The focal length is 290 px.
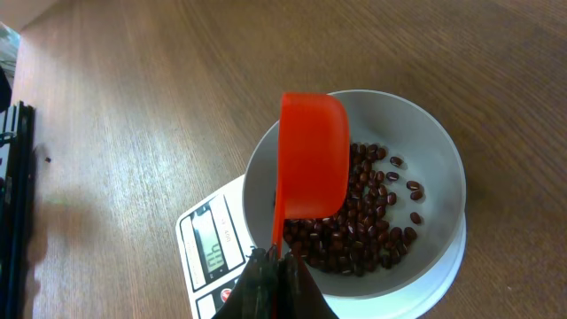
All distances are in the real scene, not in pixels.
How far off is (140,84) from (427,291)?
1.417 ft

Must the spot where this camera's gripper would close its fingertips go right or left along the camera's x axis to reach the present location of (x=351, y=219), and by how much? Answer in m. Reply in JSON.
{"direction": "right", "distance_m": 0.045}

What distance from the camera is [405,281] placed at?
5.03 inches

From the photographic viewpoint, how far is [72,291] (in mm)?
305

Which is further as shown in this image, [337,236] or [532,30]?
[532,30]

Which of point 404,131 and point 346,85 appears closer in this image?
point 404,131

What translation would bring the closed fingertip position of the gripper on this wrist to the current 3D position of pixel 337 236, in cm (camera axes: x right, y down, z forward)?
(3.6, 1.3, 8.4)

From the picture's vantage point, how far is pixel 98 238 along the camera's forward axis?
1.058 ft

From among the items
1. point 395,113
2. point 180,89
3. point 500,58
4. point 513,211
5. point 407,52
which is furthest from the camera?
point 180,89

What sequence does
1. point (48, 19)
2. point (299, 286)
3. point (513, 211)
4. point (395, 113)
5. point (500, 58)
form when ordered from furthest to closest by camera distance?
1. point (48, 19)
2. point (500, 58)
3. point (513, 211)
4. point (395, 113)
5. point (299, 286)

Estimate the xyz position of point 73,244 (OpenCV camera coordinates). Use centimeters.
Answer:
(-24.2, 9.9, 33.3)

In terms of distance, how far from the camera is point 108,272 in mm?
297

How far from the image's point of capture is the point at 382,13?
1.031 feet

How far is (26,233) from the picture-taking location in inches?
14.71

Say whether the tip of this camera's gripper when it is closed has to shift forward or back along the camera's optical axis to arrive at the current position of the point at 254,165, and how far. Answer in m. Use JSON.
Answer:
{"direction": "forward", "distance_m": 0.090}

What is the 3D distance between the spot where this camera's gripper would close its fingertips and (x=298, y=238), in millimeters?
91

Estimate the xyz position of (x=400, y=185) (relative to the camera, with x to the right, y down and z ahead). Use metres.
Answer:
(0.078, 0.017, 0.187)

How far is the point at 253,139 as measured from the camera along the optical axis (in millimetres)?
303

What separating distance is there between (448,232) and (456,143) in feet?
0.40

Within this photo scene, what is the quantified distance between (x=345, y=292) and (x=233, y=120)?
231 mm

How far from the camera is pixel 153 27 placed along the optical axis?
1.581 ft

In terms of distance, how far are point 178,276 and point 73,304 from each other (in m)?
0.13

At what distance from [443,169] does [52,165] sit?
0.50m

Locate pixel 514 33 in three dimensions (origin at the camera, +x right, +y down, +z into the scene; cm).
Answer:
(20.5, -11.1, 25.1)

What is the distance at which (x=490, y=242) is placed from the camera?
0.19m

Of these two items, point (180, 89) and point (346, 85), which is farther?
point (180, 89)

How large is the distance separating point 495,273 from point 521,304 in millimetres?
20
